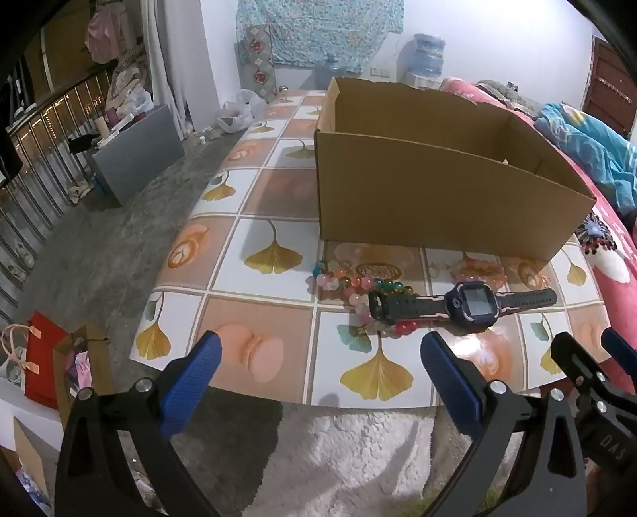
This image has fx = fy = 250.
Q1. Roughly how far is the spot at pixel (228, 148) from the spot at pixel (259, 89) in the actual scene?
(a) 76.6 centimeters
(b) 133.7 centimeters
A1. a

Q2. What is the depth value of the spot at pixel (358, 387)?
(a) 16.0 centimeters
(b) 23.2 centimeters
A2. a

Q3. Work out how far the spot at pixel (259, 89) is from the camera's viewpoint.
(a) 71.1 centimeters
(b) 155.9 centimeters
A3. b

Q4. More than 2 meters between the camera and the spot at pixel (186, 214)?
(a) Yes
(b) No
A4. b

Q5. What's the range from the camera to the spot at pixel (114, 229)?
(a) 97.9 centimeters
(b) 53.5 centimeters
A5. a

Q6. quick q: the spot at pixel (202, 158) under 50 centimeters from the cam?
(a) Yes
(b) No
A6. b

